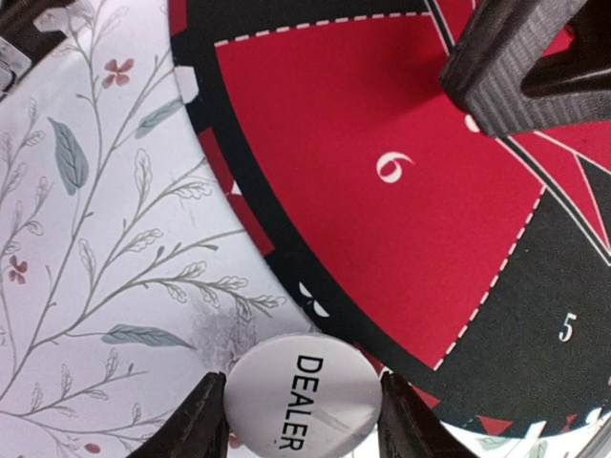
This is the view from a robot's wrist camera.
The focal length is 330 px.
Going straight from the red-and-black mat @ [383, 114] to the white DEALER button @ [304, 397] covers 0.094 m.
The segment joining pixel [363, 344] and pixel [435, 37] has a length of 0.121 m.
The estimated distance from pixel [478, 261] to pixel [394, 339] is 0.042 m.
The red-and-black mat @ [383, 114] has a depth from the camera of 0.106 m.
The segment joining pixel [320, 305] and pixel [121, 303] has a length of 0.068 m.
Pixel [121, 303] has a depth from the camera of 0.099 m.
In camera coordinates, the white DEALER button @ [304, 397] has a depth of 0.084 m.
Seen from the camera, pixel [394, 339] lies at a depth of 0.104 m.
